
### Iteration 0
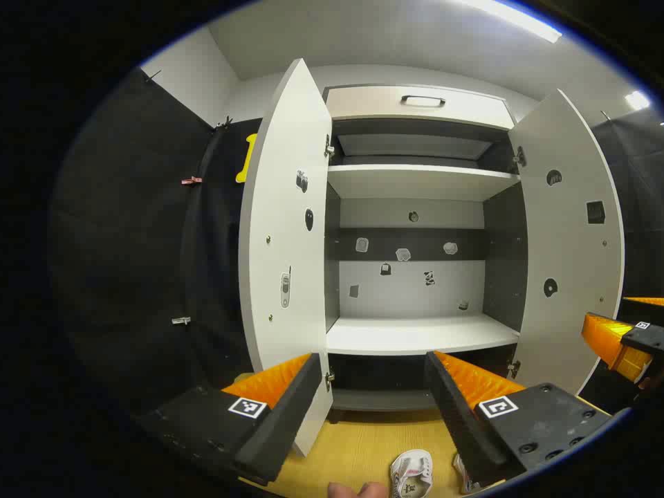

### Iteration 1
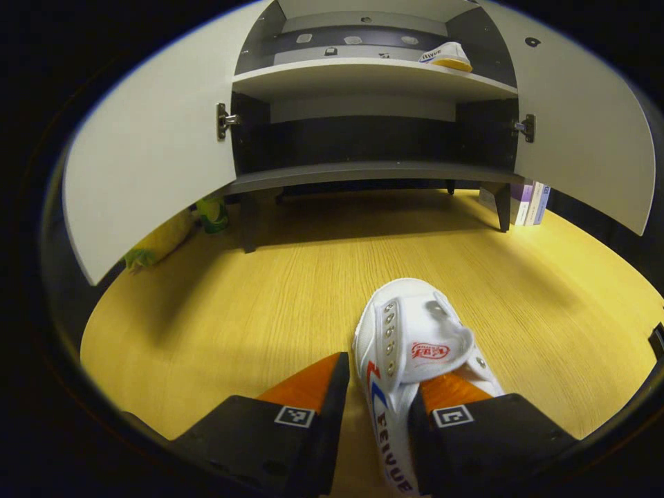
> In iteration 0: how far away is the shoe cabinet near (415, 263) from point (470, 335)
312 mm.
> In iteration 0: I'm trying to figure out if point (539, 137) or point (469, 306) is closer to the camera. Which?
Point (539, 137).
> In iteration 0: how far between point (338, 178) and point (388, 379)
659 mm.
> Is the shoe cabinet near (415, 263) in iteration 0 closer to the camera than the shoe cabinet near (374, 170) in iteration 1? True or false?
False.
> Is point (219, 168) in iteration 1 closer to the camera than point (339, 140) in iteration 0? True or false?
True.
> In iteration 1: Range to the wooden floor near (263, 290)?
281 mm.
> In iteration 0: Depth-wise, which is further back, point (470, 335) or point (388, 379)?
Point (388, 379).
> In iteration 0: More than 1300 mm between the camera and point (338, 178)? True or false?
False.
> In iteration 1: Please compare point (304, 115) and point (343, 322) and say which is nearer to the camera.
Point (343, 322).
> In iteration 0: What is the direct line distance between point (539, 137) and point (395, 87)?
393 mm.
